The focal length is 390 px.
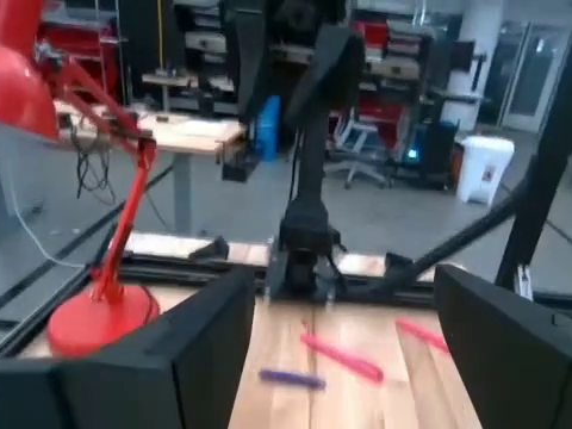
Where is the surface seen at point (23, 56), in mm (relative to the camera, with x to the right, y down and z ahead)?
(-218, -131, 335)

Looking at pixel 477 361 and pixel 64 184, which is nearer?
pixel 477 361

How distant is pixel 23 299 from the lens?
1970 mm

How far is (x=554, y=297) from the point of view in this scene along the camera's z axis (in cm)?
69.9

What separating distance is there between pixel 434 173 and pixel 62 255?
10.840 feet

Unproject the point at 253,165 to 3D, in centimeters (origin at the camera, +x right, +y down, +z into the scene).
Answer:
(-17.9, -27.7, 219.1)

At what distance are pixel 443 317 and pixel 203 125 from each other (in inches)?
89.25

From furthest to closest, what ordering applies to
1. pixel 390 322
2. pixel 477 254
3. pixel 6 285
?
pixel 477 254 > pixel 6 285 > pixel 390 322

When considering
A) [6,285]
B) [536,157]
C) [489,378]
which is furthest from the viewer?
[6,285]

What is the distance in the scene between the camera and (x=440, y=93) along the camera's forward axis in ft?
11.811

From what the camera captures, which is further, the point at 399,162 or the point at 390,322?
the point at 399,162

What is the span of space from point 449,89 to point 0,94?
3.975 m

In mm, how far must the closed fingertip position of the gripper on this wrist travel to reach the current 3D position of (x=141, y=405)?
69

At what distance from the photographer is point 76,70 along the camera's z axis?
16.89 inches

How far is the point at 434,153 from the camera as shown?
3.815 m

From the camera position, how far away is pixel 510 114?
4.533 meters

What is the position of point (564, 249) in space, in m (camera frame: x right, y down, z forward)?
(2.088, 0.263, 2.729)

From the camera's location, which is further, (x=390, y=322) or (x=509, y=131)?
(x=509, y=131)

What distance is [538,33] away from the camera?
4207 mm

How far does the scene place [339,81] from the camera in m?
0.256

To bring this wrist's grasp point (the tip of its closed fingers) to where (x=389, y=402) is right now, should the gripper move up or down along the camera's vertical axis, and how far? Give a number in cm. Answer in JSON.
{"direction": "down", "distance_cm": 22.3}

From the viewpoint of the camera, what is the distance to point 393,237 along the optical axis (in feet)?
9.380

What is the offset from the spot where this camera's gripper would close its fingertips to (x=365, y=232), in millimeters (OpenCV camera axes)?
(590, 121, 2804)

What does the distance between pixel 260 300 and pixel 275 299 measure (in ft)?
0.088

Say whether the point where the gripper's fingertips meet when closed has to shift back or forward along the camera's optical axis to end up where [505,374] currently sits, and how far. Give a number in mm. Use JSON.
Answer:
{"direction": "back", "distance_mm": 37}

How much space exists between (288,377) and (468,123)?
388.7cm

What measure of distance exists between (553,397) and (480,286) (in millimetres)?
30
